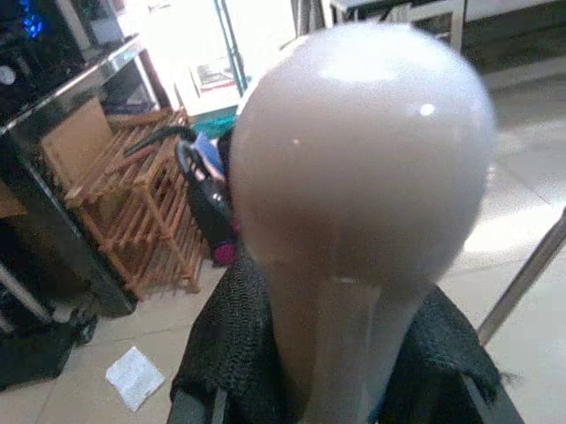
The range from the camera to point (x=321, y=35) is 62mm.
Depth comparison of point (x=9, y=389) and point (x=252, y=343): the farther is point (x=9, y=389).
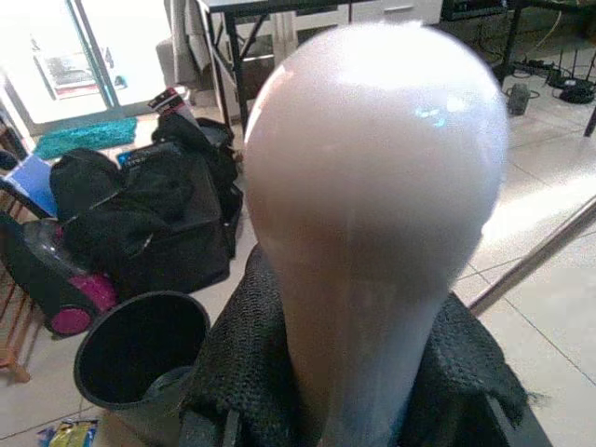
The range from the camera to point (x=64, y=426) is 776mm.
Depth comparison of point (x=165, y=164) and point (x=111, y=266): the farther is point (x=165, y=164).
